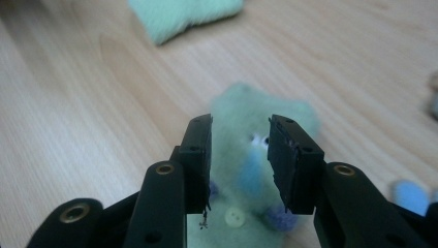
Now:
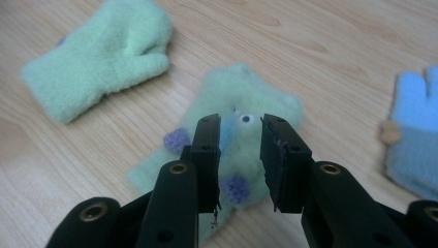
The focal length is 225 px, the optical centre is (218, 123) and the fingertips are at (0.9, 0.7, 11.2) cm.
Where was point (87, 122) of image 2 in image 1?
[174, 47]
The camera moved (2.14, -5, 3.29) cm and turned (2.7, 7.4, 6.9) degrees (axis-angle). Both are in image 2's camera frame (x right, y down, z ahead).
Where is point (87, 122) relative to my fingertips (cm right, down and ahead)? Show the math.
Match in image 1: (174, 47)
Lens distortion: small
Corrected for the turn = (174, 47) rotated by (-2.7, -7.4, -6.9) degrees = (135, 64)
Parallax in y = 64 − 122 = -58 px
Pixels from centre = 64 − 123 = -59 px
Depth = (focal length × move down − pixels from centre × move ahead) / parallax = (225 × (-5) − (-59) × 3.29) / (-58) = (-1125 − (-194.11)) / (-58) = -930.89 / (-58) = 16.0 cm
Right of the camera = (x − centre x) × depth / focal length = (87 − 218) × 16.0 / 225 = -9.3 cm
Down from the camera = (y − centre y) × depth / focal length = (122 − 123) × 16.0 / 225 = -0.1 cm
Offset = (right, down, depth) − fingertips = (-9.3, -0.1, 16.0) − (0.9, 0.7, 11.2) = (-10.2, -0.8, 4.8) cm
If I closed now, would that point be between the fingertips? no
